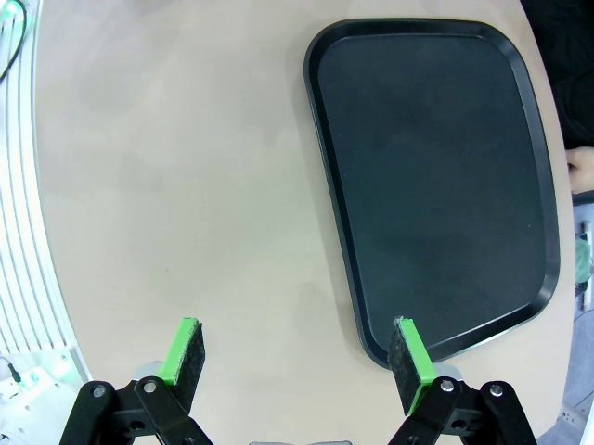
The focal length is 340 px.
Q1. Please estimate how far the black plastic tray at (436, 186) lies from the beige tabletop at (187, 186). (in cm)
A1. Roughly 23.1 cm

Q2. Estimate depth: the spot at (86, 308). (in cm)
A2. Roughly 27.8 cm

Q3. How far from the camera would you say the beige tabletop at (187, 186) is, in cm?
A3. Roughly 28.1 cm

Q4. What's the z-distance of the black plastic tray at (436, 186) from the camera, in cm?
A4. Roughly 30.1 cm

